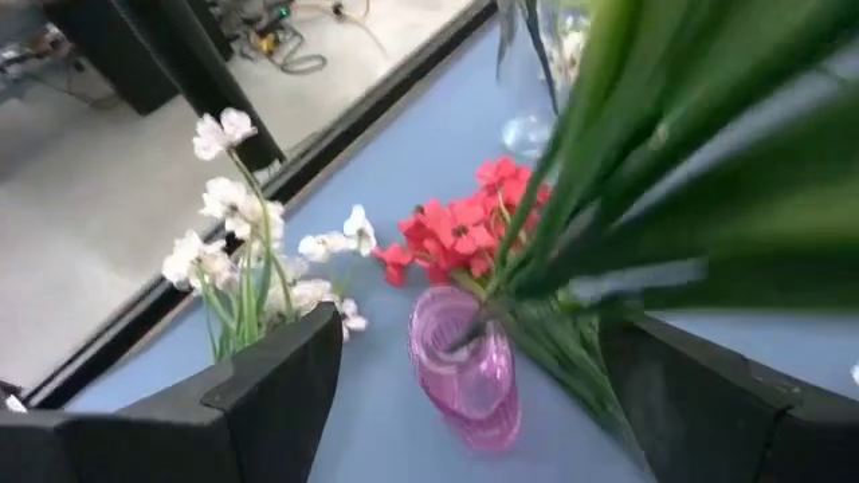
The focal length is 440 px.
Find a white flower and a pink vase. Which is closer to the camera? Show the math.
White flower: pixel (359, 230), depth ≈ 32.2 cm
Pink vase: pixel (466, 377), depth ≈ 17.9 cm
Depths: 17.9 < 32.2
Closer: pink vase
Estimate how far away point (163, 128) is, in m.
2.079
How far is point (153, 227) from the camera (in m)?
1.679
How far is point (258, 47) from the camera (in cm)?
237.6
